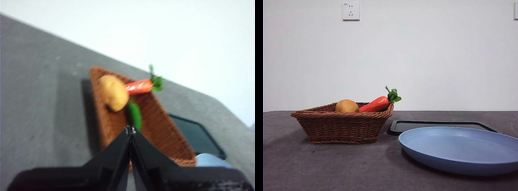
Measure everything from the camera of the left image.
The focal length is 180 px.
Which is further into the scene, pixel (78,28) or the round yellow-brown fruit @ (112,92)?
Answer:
pixel (78,28)
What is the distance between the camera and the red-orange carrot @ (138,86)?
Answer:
50.0 centimetres
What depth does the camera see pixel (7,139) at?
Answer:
25.8 centimetres
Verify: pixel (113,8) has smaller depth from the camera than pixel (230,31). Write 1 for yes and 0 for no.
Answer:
1
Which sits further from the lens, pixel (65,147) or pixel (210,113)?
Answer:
pixel (210,113)
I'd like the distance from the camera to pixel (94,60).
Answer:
67.5 centimetres
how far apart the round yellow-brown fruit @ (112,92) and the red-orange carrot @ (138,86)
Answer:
11.4 centimetres
